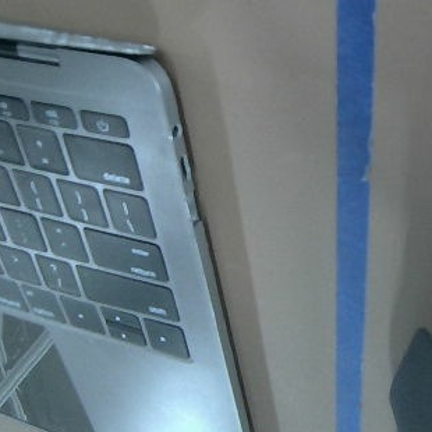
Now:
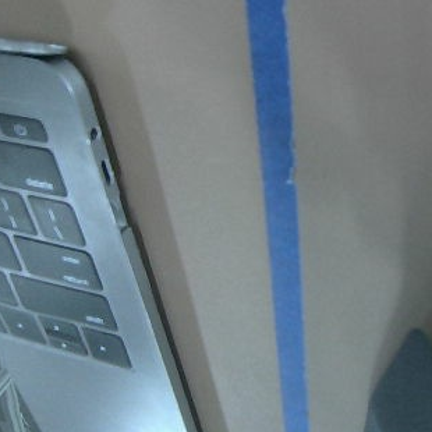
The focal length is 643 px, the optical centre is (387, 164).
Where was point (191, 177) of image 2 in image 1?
[266, 174]
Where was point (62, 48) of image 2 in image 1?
[150, 48]
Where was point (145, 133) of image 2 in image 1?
[223, 130]
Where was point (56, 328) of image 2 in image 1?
[117, 318]
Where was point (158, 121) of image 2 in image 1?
[237, 120]
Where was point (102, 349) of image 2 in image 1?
[162, 339]
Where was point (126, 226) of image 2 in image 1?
[197, 219]
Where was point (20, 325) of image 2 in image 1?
[80, 315]
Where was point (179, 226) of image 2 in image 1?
[248, 221]
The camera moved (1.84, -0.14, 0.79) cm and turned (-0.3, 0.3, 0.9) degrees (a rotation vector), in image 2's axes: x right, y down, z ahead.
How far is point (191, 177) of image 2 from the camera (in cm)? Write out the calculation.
In image 1: (266, 174)
Lens distortion: small
With the camera's turn undone = (266, 174) rotated by (0.3, -0.3, -0.9) degrees = (263, 173)
Parallax in x = 263 - 191 = 72 px
Pixels from centre = 263 - 387 = -124 px
Depth = (focal length * move right - pixels from centre * move ahead) / parallax = (643 * 1.84 - (-124) * 0.79) / 72 = (1183.12 - (-97.96)) / 72 = 1281.08 / 72 = 17.8 cm
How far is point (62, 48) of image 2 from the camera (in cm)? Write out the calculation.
In image 1: (150, 48)
Lens distortion: small
With the camera's turn undone = (150, 48) rotated by (0.3, -0.3, -0.9) degrees = (144, 48)
Parallax in x = 144 - 62 = 82 px
Pixels from centre = 144 - 387 = -243 px
Depth = (focal length * move right - pixels from centre * move ahead) / parallax = (643 * 1.84 - (-243) * 0.79) / 82 = (1183.12 - (-191.97)) / 82 = 1375.09 / 82 = 16.8 cm
